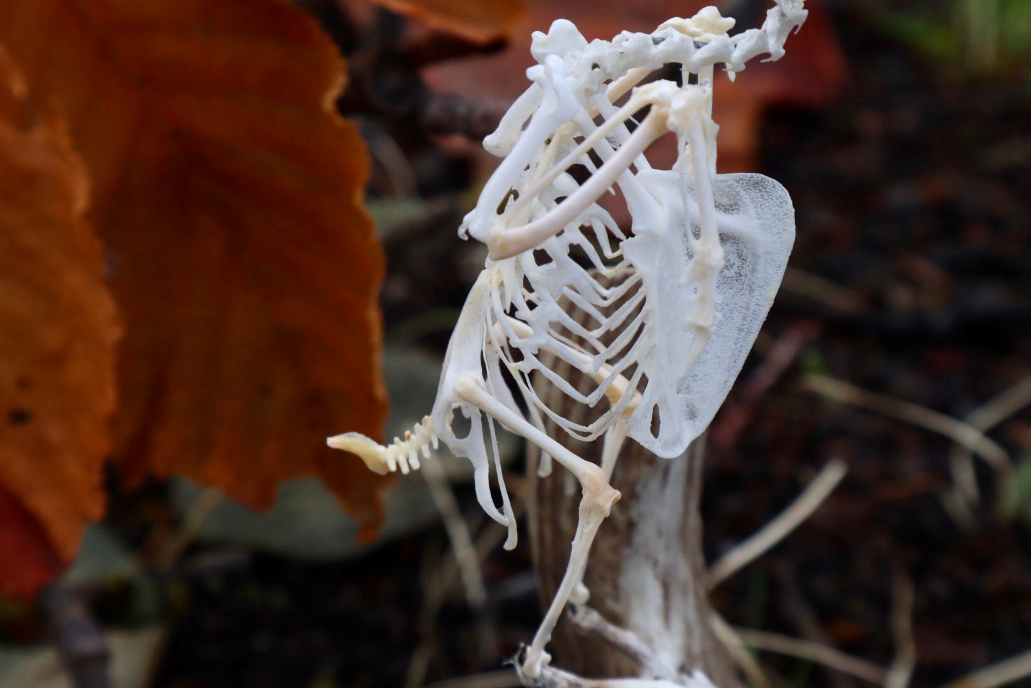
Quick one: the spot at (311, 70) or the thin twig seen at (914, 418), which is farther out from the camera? Farther: the thin twig seen at (914, 418)
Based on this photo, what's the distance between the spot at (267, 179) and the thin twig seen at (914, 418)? ~11.8 centimetres
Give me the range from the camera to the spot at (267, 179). The depth is 14.4 centimetres.
